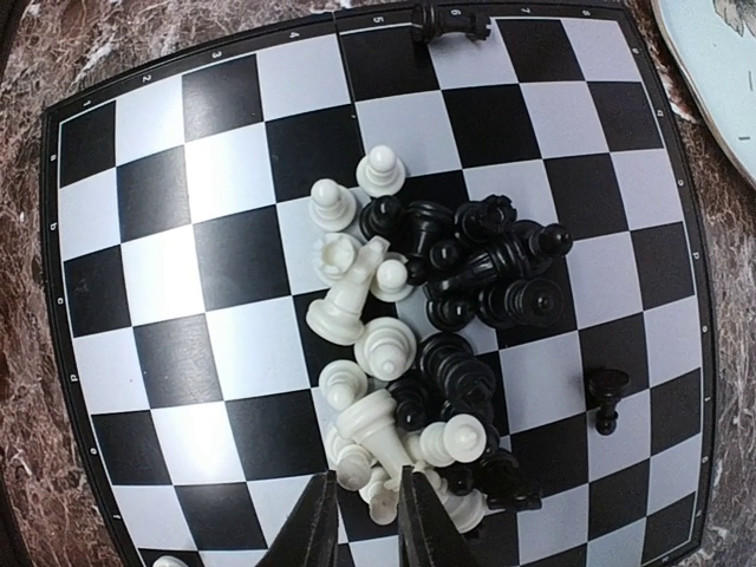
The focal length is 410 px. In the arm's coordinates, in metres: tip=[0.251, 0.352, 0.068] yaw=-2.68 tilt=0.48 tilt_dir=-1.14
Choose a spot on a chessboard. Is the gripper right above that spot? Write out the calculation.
Chessboard: at (182, 165)
Where the gripper would land: (368, 473)
Error right in the image ≈ -0.067 m
Error up in the image ≈ 0.096 m
Image right, in the arm's axes = (cos(yaw), sin(yaw)) = (cos(-2.68), sin(-2.68)) = (-0.895, -0.445)
Image up, in the arm's axes = (-sin(yaw), cos(yaw)) = (0.445, -0.895)
Move = error right · image right + error up · image up = -0.067 · (-0.895, -0.445) + 0.096 · (0.445, -0.895) = (0.103, -0.056) m
Goal = tip + move = (0.251, 0.352) + (0.103, -0.056) = (0.354, 0.296) m
Distance to move = √(0.103² + (-0.056)²) = 0.117 m
Lined up (within 0.02 m)? 0.117 ≥ 0.02, so no
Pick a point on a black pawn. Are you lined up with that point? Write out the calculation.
Black pawn: at (607, 384)
Where the gripper would land: (368, 473)
Error right in the image ≈ 0.082 m
Error up in the image ≈ 0.019 m
Image right, in the arm's axes = (cos(yaw), sin(yaw)) = (cos(-2.68), sin(-2.68)) = (-0.895, -0.445)
Image up, in the arm's axes = (-sin(yaw), cos(yaw)) = (0.445, -0.895)
Move = error right · image right + error up · image up = 0.082 · (-0.895, -0.445) + 0.019 · (0.445, -0.895) = (-0.065, -0.053) m
Goal = tip + move = (0.251, 0.352) + (-0.065, -0.053) = (0.186, 0.299) m
Distance to move = √((-0.065)² + (-0.053)²) = 0.084 m
Lined up (within 0.02 m)? 0.084 ≥ 0.02, so no
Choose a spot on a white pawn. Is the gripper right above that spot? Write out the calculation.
White pawn: at (382, 174)
Where the gripper would land: (368, 473)
Error right in the image ≈ 0.004 m
Error up in the image ≈ 0.084 m
Image right, in the arm's axes = (cos(yaw), sin(yaw)) = (cos(-2.68), sin(-2.68)) = (-0.895, -0.445)
Image up, in the arm's axes = (-sin(yaw), cos(yaw)) = (0.445, -0.895)
Move = error right · image right + error up · image up = 0.004 · (-0.895, -0.445) + 0.084 · (0.445, -0.895) = (0.034, -0.077) m
Goal = tip + move = (0.251, 0.352) + (0.034, -0.077) = (0.285, 0.275) m
Distance to move = √(0.034² + (-0.077)²) = 0.084 m
Lined up (within 0.02 m)? 0.084 ≥ 0.02, so no
